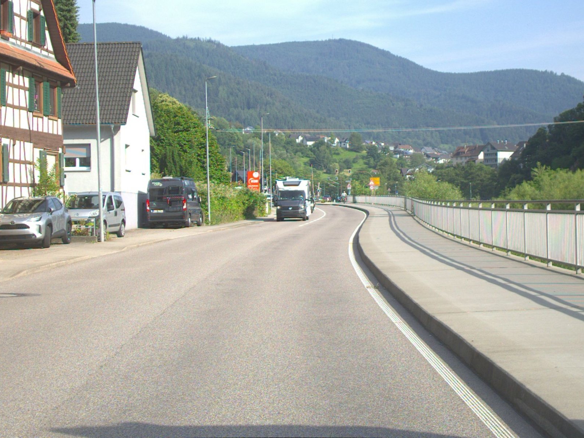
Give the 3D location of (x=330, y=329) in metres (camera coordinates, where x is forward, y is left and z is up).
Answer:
(14.94, -0.45, -1.31)

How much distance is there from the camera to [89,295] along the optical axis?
20155mm

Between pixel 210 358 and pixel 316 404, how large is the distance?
283cm

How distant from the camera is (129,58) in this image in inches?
2411

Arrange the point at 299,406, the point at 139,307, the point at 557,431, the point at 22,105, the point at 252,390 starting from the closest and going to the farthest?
the point at 557,431
the point at 299,406
the point at 252,390
the point at 139,307
the point at 22,105

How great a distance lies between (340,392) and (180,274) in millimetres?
16137

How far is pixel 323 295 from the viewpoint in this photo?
2019 cm

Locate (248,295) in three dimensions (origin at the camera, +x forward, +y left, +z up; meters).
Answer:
(20.21, 0.71, -1.22)

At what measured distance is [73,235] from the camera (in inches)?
1566

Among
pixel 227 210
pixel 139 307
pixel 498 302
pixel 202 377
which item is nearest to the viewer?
pixel 202 377

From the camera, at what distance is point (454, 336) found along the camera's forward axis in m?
13.2

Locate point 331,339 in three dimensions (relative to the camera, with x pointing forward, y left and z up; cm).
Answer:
(1394, -44, -134)

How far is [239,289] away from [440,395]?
11.8m

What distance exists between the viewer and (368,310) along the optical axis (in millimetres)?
17603

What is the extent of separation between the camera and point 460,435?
27.0 ft

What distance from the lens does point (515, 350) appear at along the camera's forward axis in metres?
11.1

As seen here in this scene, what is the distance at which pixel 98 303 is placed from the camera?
731 inches

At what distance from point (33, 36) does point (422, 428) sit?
120 feet

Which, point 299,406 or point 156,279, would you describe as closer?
point 299,406

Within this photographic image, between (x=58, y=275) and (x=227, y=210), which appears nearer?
(x=58, y=275)

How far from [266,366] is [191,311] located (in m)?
5.98

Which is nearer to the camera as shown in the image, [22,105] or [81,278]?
[81,278]

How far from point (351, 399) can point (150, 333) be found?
5238 millimetres
